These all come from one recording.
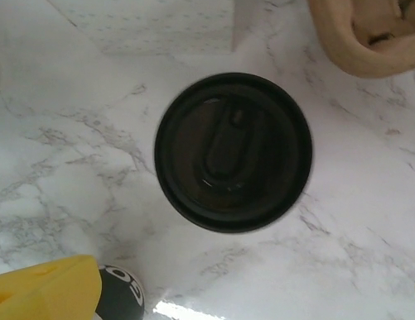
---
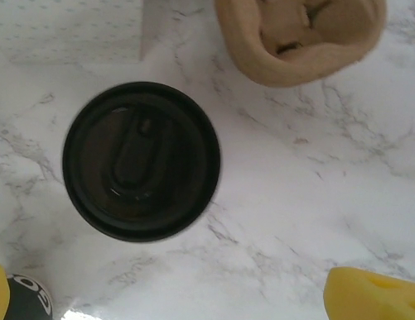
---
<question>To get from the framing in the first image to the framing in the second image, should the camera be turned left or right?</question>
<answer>Right.</answer>
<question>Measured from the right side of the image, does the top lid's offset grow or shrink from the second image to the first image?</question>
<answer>Shrink.</answer>
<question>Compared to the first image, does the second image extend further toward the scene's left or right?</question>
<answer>Right.</answer>
